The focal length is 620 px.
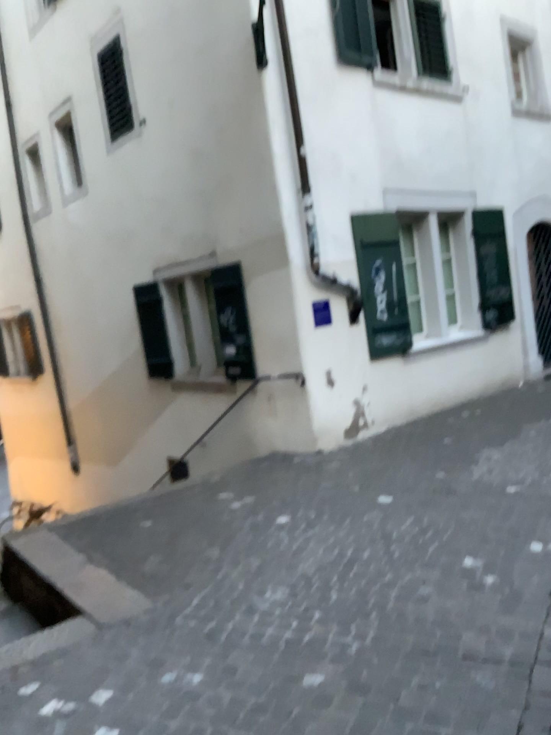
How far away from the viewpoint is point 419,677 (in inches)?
100

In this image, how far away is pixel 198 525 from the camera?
488 centimetres

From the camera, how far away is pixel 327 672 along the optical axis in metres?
2.65

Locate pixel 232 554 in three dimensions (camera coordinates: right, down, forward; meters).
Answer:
(-0.28, 1.31, 4.17)

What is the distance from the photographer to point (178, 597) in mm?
3627

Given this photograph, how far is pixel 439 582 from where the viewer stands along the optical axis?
342cm

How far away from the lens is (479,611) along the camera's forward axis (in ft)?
10.1

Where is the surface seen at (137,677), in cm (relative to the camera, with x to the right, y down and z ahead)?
(-61, 143, 278)

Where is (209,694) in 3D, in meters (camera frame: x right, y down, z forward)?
(-0.27, 1.39, 2.57)

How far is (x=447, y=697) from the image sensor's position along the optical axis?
94.4 inches

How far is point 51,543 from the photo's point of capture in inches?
196

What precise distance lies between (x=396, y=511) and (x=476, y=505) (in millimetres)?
589

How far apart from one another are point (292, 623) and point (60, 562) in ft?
7.04

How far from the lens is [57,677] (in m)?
2.88
